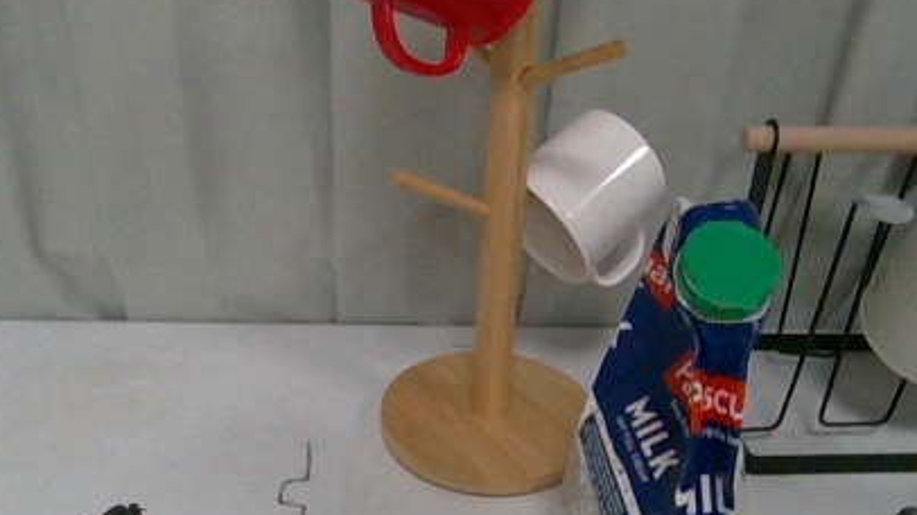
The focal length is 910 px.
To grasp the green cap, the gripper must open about 0.031 metres.
